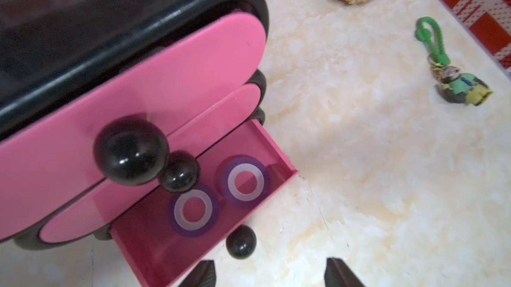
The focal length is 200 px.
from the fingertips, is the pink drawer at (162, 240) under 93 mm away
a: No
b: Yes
a: No
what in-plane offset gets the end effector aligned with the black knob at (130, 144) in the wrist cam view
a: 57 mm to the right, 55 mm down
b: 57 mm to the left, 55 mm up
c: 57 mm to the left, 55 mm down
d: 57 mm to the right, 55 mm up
b: 57 mm to the left, 55 mm up
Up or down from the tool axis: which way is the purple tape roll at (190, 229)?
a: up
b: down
b: down
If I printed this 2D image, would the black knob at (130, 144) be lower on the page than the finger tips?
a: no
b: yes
a: no
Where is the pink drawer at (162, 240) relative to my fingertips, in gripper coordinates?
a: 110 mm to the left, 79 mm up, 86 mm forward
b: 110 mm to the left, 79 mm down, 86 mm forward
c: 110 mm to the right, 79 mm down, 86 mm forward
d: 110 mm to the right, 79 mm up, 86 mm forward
b: 110 mm to the left, 79 mm down, 86 mm forward
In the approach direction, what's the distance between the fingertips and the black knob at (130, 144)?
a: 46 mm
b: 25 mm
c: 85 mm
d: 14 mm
d: 14 mm
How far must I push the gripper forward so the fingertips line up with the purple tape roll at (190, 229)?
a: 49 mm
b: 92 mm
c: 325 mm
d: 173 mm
b: 92 mm
